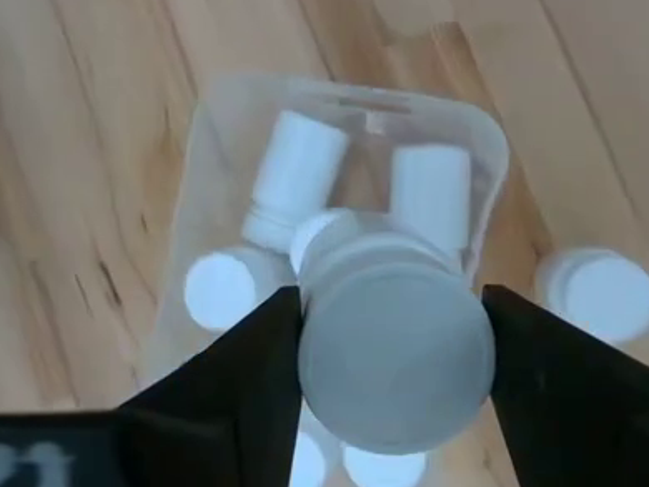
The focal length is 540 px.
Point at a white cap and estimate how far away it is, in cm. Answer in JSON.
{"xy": [385, 474], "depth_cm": 23.1}
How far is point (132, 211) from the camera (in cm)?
33.4
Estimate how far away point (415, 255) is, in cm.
10.3
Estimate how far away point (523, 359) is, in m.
0.085
